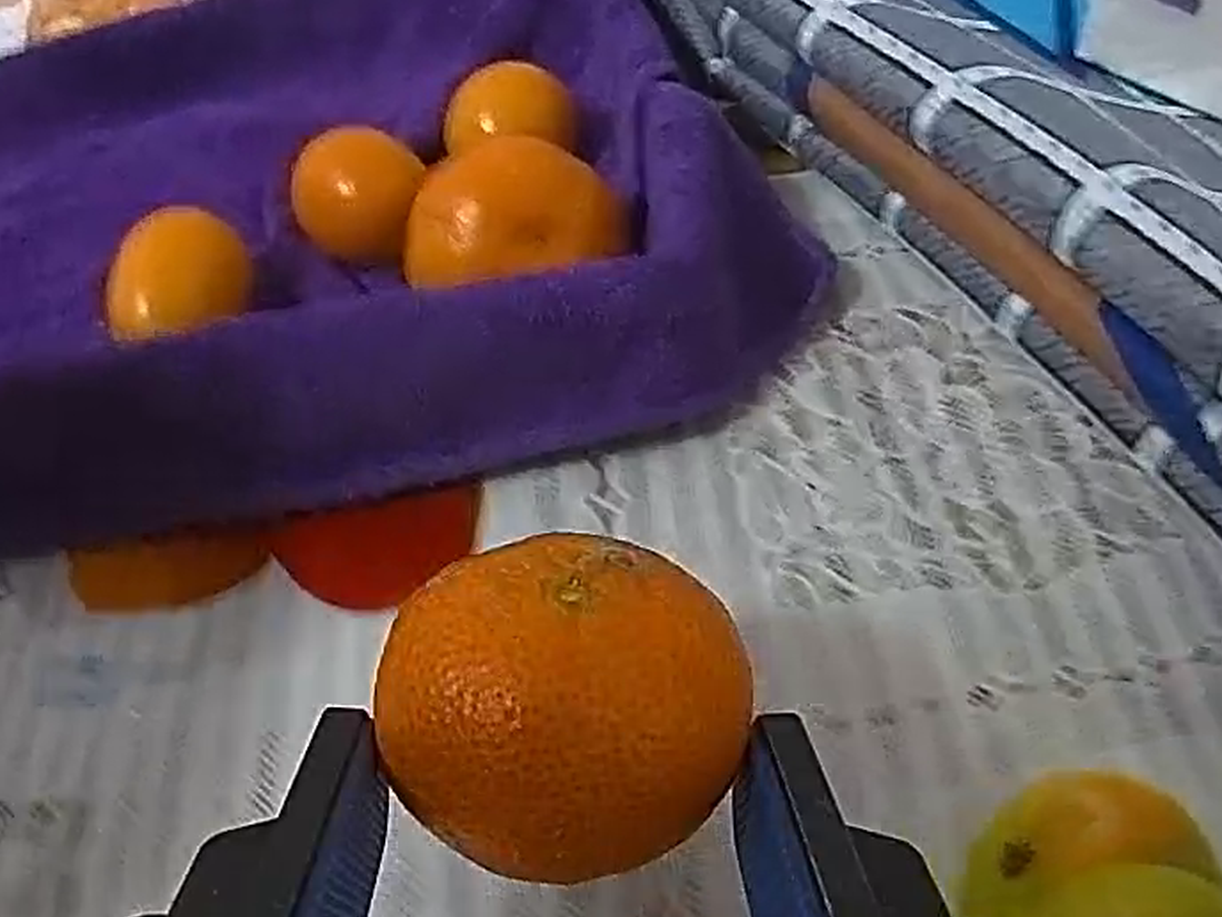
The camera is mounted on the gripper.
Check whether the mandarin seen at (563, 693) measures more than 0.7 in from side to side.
Yes.
